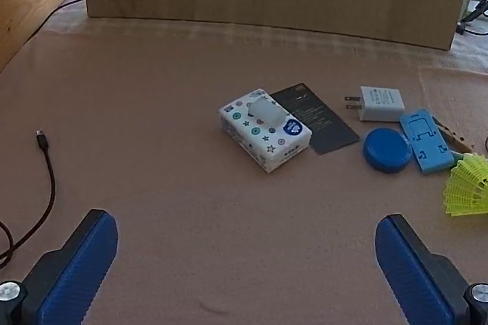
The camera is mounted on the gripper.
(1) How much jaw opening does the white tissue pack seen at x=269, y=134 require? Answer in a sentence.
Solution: That'd be about 51 mm.
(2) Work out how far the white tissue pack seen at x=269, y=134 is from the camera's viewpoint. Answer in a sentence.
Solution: It's about 333 mm away.
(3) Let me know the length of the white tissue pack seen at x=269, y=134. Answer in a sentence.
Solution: It comes to about 78 mm.
